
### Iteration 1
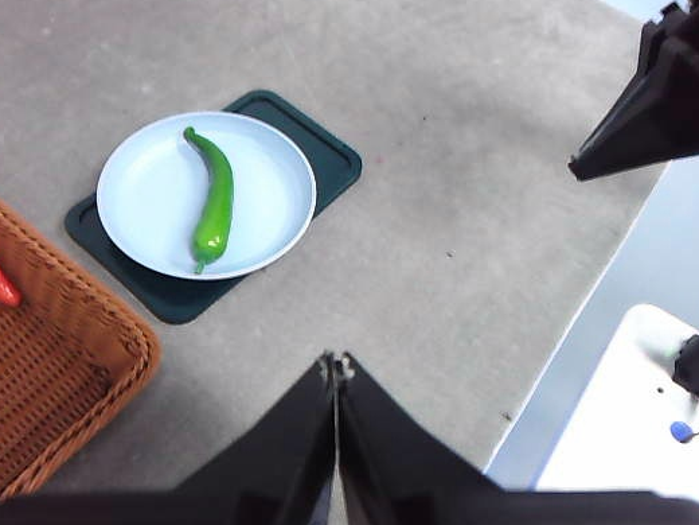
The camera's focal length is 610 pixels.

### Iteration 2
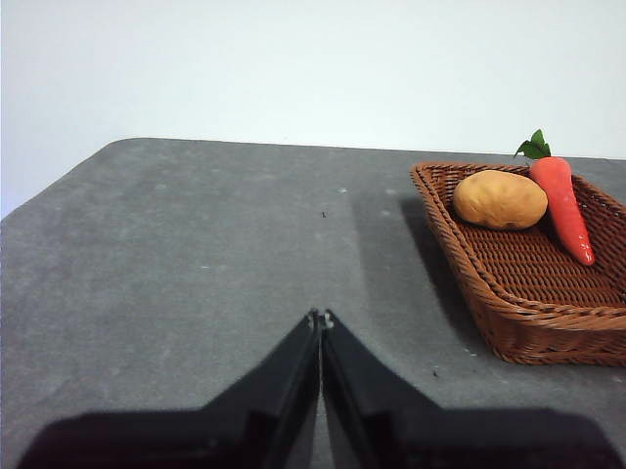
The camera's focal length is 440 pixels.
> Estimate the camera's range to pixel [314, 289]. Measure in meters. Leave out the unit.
0.377
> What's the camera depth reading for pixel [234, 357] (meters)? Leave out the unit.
0.302
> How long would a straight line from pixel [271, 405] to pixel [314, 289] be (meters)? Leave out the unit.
0.299
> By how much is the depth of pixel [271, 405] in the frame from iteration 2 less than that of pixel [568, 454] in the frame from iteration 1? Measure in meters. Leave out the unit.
0.426
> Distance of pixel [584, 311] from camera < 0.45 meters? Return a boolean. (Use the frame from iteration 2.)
true
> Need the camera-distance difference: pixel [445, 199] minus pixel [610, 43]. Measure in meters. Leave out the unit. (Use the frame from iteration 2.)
-0.192
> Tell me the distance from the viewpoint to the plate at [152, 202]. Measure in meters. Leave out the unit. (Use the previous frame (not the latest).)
0.585
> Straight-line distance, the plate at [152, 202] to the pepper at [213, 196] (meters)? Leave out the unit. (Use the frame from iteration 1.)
0.061
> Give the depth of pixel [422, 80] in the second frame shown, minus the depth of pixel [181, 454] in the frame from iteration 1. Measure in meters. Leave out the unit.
0.240
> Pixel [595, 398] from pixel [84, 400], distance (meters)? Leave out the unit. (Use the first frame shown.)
0.421
